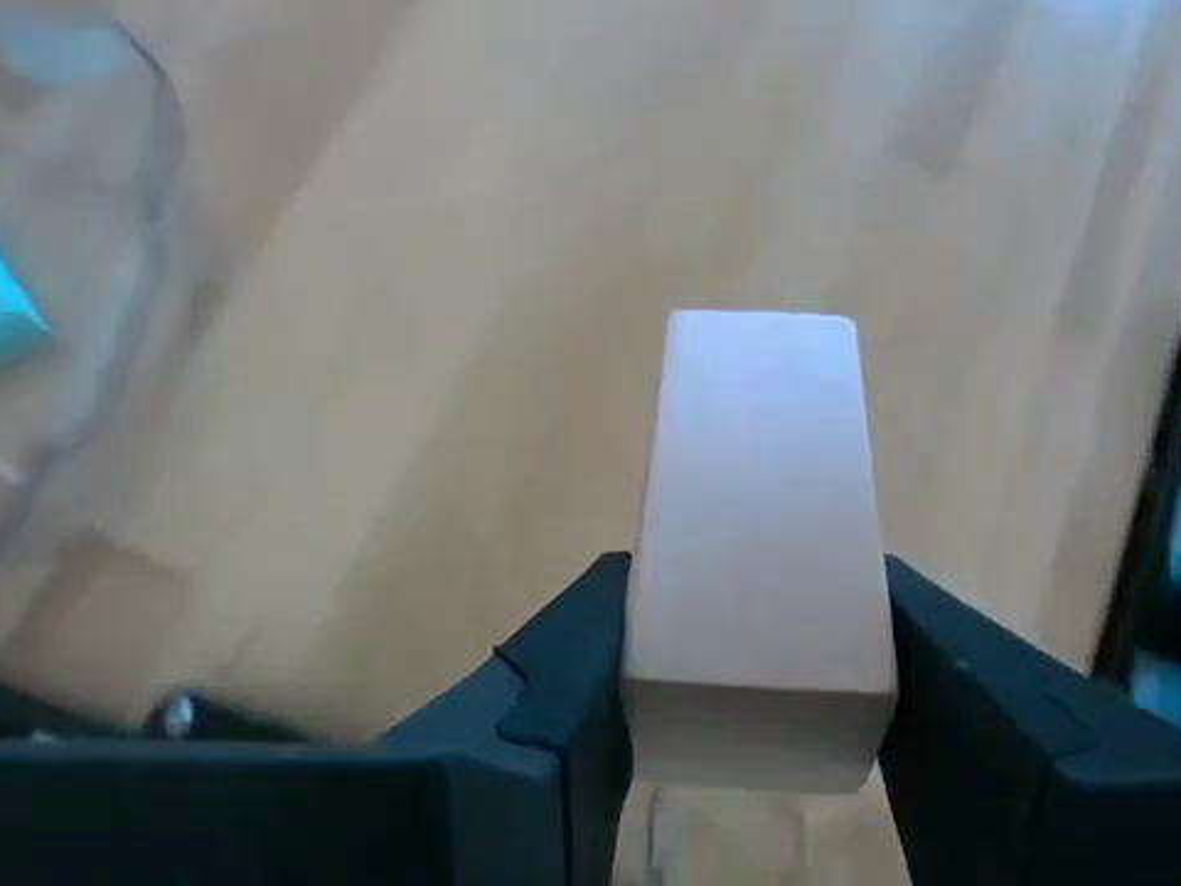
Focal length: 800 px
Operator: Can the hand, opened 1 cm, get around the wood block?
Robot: No
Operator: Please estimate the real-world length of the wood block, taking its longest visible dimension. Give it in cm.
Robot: Looks like 6.4 cm.
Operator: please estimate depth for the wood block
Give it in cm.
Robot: The wood block sits about 8.2 cm away.
